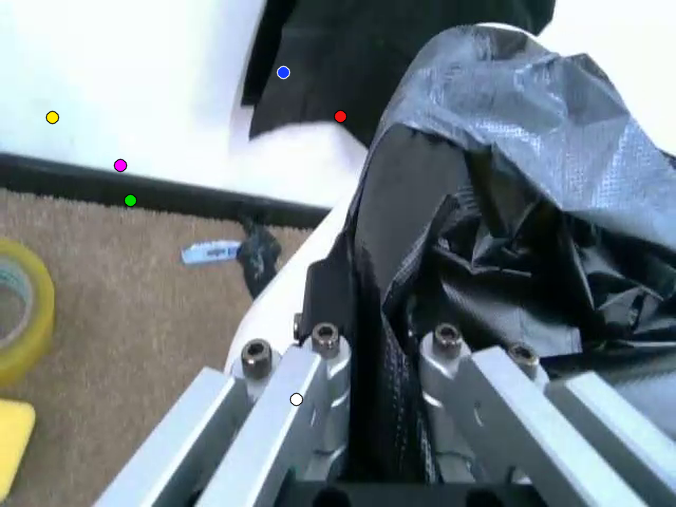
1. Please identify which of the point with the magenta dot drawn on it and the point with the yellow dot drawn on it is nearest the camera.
point with the yellow dot drawn on it
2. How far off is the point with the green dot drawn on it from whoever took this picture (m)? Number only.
0.493
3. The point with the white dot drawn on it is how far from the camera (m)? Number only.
0.071
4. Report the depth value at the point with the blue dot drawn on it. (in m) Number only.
0.363
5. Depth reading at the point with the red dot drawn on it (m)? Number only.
0.473
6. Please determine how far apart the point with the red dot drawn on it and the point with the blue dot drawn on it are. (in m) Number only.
0.127
